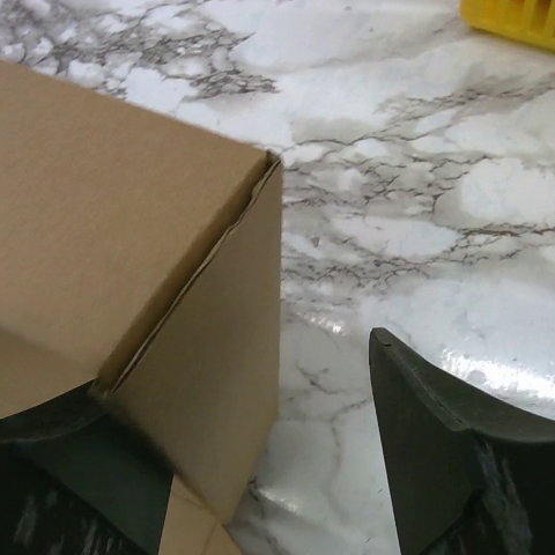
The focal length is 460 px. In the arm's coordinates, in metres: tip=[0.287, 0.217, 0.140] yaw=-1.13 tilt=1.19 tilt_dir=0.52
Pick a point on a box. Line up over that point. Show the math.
Box: pixel (103, 231)
Going straight down, the gripper lands at: (279, 339)
Offset right in the picture ≈ -0.020 m
Offset up in the picture ≈ 0.011 m
Picture right, in the arm's axes = (cos(yaw), sin(yaw)) = (cos(-1.13), sin(-1.13)) = (0.427, -0.904)
Picture up, in the arm's axes = (-sin(yaw), cos(yaw)) = (0.904, 0.427)
Move = offset right × picture right + offset up × picture up = -0.020 × (0.427, -0.904) + 0.011 × (0.904, 0.427) = (0.001, 0.023) m
Goal = tip + move = (0.287, 0.217) + (0.001, 0.023) = (0.288, 0.240) m
Length of the move = √(0.001² + 0.023²) = 0.023 m
Lined up before moving (within 0.02 m)? 0.023 ≥ 0.02, so no
